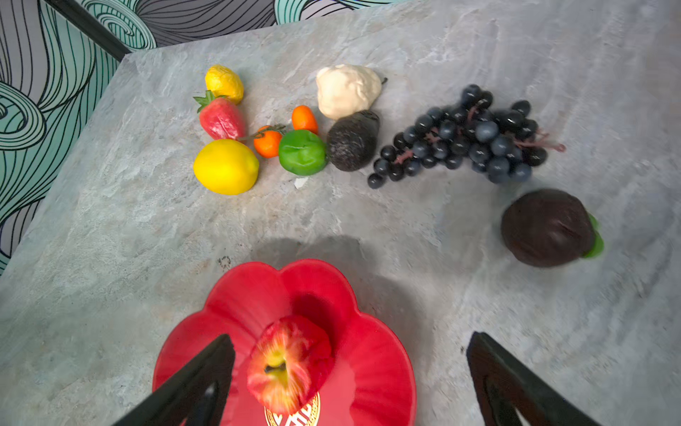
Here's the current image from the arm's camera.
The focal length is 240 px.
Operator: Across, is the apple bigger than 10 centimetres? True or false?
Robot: false
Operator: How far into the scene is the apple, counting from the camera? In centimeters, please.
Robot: 18.8
